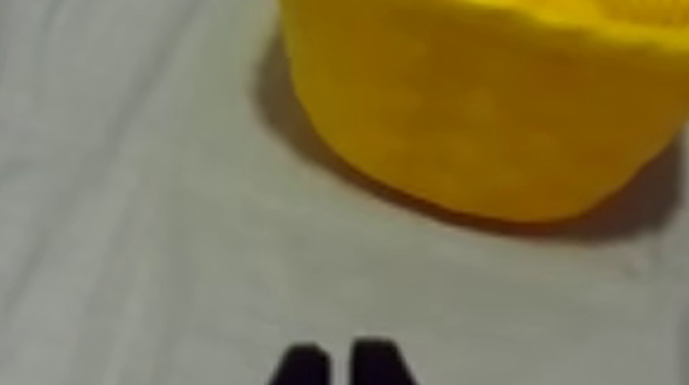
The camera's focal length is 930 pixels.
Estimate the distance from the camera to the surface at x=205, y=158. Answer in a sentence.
From the look of it, the surface at x=205, y=158 is 13.9 inches from the camera.

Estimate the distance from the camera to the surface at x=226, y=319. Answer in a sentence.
From the look of it, the surface at x=226, y=319 is 12.0 inches from the camera.

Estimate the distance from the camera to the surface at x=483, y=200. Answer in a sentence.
From the look of it, the surface at x=483, y=200 is 13.2 inches from the camera.

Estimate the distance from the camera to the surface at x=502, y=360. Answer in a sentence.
From the look of it, the surface at x=502, y=360 is 12.2 inches from the camera.

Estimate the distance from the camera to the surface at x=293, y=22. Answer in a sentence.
From the look of it, the surface at x=293, y=22 is 12.5 inches from the camera.

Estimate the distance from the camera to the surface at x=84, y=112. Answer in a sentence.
From the look of it, the surface at x=84, y=112 is 14.1 inches from the camera.

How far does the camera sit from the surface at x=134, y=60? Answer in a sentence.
The distance between the lens and the surface at x=134, y=60 is 15.1 inches.

